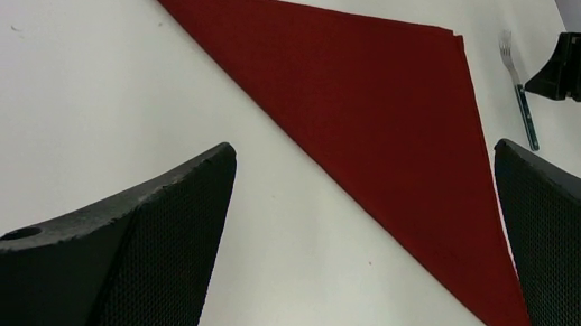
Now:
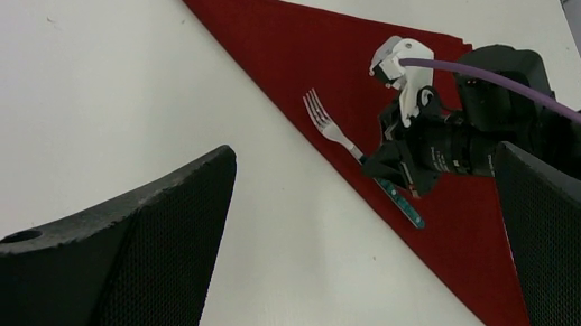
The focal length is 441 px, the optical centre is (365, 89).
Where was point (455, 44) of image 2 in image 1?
[446, 36]
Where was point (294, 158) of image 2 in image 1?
[285, 165]
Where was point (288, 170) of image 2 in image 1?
[280, 178]
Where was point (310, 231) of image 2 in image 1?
[304, 241]
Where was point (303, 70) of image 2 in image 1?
[291, 71]
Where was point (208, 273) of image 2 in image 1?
on the gripper
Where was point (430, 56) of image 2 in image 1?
moved
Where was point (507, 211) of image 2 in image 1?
on the gripper
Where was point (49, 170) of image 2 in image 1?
[22, 194]
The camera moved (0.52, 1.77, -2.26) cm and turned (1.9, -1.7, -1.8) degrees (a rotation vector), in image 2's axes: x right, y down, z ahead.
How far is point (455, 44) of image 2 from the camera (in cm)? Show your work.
Same point in image 1: (446, 36)
Lens distortion: small
Without the rotation = (446, 36) rotated by (-1.9, 1.7, 1.8) degrees = (461, 53)
Parallax in y = 53 - 44 = 9 px, too small to triangulate
Depth ≈ 73.2 cm
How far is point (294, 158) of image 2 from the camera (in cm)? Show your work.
Same point in image 1: (285, 165)
Lens distortion: small
Without the rotation = (285, 165) rotated by (-1.9, 1.7, 1.8) degrees = (295, 177)
Parallax in y = 177 - 158 = 19 px
Pixels from centre = 177 - 89 = 88 px
Depth = (focal length × move down - pixels from centre × move ahead) / parallax = (441 × 1.77 - 88 × (-2.26)) / 19 = (780.57 - (-198.88)) / 19 = 979.45 / 19 = 51.6 cm
